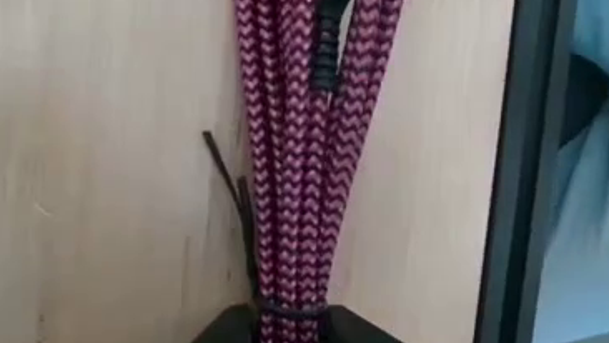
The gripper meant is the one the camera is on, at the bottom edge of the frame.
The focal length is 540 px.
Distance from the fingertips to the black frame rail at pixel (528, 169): 78 millimetres.
